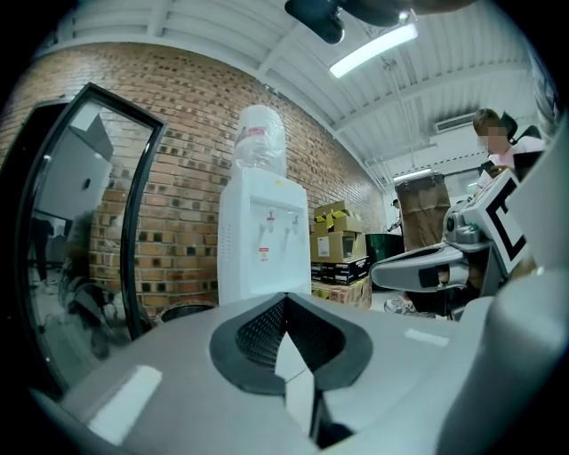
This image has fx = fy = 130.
<question>Work out how far the spot at (201, 238) is from the camera's viewpoint. A rough figure will do.</question>
<answer>0.64 m</answer>
<question>Could you tell me how far apart the spot at (361, 168) and the spot at (401, 283) really are? A rough figure will do.</question>
<answer>3.82 m</answer>
<question>How far is it from the spot at (262, 341) over to the spot at (201, 238)? A rough figure will do.</question>
<answer>0.71 m</answer>
<question>So how far away from us is the spot at (401, 283) in this picture? A rough figure will do.</question>
<answer>0.10 m</answer>
